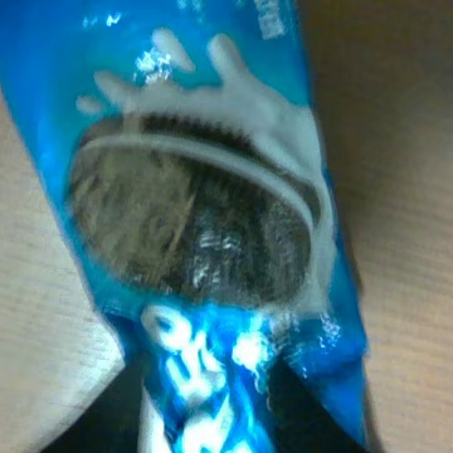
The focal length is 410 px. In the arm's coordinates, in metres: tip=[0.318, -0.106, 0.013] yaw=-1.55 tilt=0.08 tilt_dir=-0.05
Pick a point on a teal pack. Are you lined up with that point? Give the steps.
Teal pack: at (156, 86)
Spot straight below the gripper: (198, 371)
Offset right in the picture: about -0.007 m
Offset up in the picture: about 0.063 m
Picture right, in the arm's axes = (cos(yaw), sin(yaw)) = (cos(-1.55), sin(-1.55)) = (0.021, -1.000)
Picture up, in the arm's axes = (-sin(yaw), cos(yaw)) = (1.000, 0.021)
Move = offset right * picture right + offset up * picture up = -0.007 * (0.021, -1.000) + 0.063 * (1.000, 0.021) = (0.063, 0.008) m
Target = tip + move = (0.318, -0.106) + (0.063, 0.008) = (0.381, -0.098) m
Distance to move = sqrt(0.063^2 + 0.008^2) = 0.064 m
Lined up (within 0.02 m)? 0.064 >= 0.02, so no
